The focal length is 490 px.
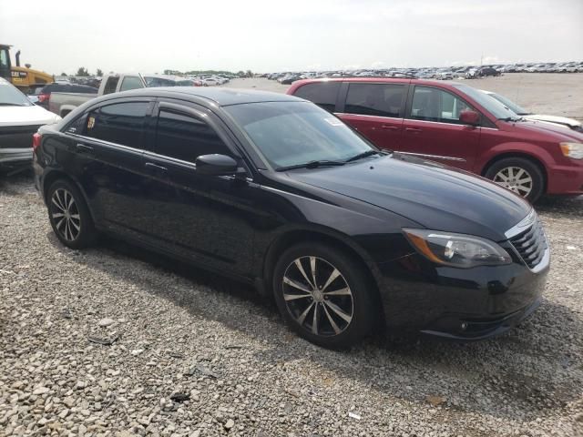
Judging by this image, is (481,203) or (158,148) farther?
(158,148)

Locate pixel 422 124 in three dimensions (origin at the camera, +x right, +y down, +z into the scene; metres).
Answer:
(1.96, -1.41, 7.29)

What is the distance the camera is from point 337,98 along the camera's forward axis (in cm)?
799

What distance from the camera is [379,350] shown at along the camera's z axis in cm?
326

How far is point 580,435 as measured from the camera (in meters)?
2.51

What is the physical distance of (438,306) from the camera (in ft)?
9.27

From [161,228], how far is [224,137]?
0.98 m

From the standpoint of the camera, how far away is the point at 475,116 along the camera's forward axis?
6934 millimetres

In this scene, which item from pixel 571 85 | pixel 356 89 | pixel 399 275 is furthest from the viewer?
pixel 571 85

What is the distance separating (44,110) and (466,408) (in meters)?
8.82

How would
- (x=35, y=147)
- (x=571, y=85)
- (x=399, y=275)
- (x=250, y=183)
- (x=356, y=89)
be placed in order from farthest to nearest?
1. (x=571, y=85)
2. (x=356, y=89)
3. (x=35, y=147)
4. (x=250, y=183)
5. (x=399, y=275)

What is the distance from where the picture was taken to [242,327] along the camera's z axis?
3.51 m

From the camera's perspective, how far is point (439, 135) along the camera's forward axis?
7160 millimetres

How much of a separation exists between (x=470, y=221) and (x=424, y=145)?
179 inches

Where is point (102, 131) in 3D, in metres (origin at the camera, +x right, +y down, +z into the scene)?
(-1.75, -0.80, 4.49)

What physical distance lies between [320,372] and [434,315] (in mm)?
774

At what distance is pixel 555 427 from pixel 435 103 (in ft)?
18.3

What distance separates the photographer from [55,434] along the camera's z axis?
7.97 ft

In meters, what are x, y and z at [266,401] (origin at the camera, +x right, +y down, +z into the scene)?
(-0.14, 1.02, 2.71)

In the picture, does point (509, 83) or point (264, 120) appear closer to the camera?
point (264, 120)

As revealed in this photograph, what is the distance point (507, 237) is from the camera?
296cm

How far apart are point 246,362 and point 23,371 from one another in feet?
4.35

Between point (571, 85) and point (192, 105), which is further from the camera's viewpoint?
point (571, 85)
